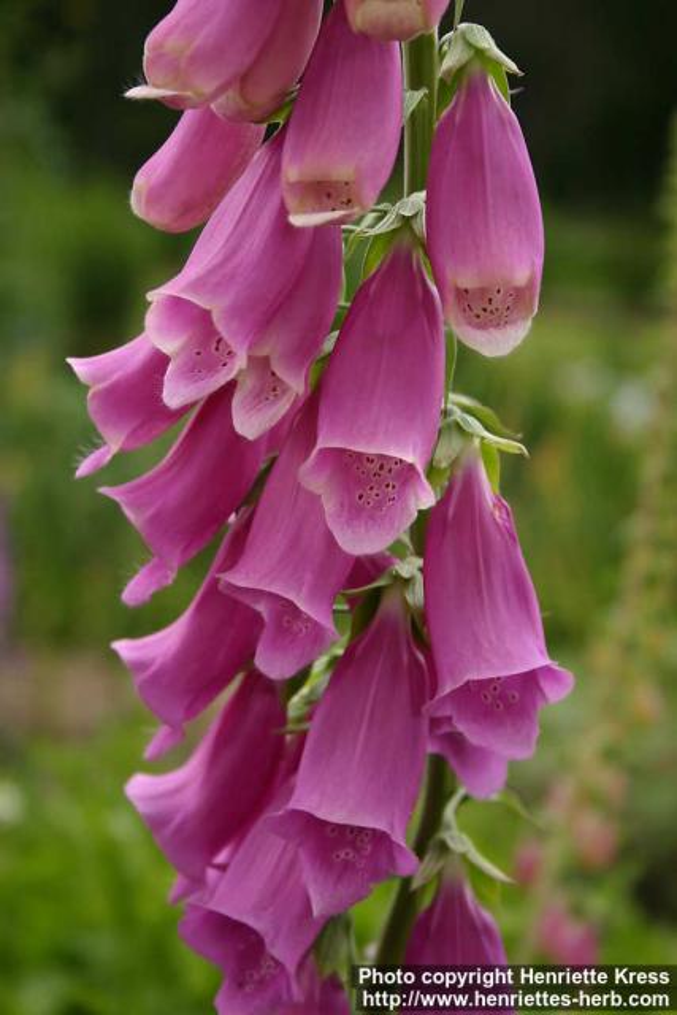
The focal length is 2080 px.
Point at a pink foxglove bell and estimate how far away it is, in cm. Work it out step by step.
Location: (362, 768)
Edge pixels: (327, 914), (397, 590)
Span in pixels = √((397 - 327)² + (914 - 590)²) = 331 px
True span ≈ 4.8 cm
Depth = focal length · true span / span in pixels = 2080 · 4.8 / 331 = 30.2 cm
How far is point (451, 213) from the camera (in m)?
0.29
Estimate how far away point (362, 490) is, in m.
0.30
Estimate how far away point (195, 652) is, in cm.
32.1
